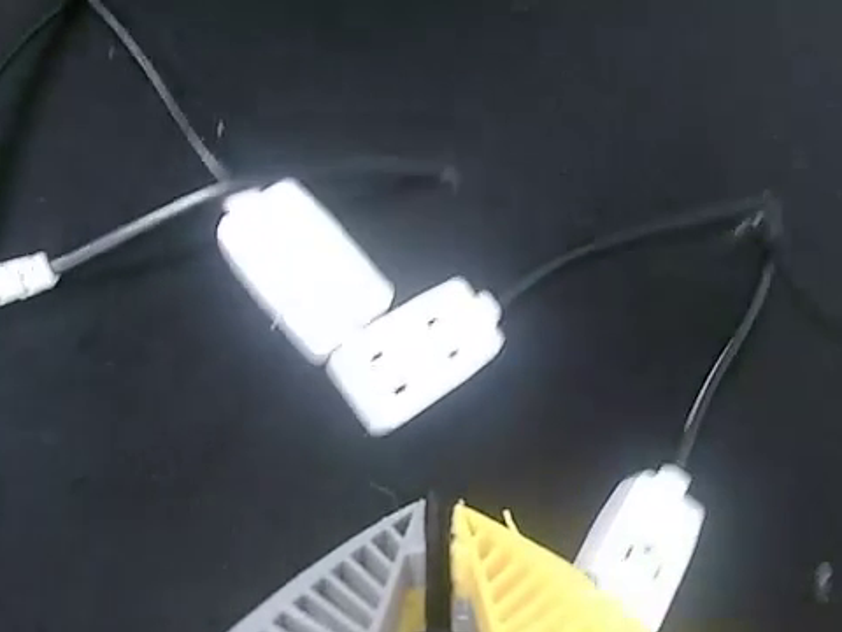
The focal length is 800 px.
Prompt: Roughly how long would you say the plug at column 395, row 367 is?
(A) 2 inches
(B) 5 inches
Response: (A)

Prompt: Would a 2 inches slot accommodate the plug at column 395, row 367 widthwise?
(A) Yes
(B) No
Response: (A)

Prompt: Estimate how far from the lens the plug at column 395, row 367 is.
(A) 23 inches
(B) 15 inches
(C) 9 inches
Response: (C)

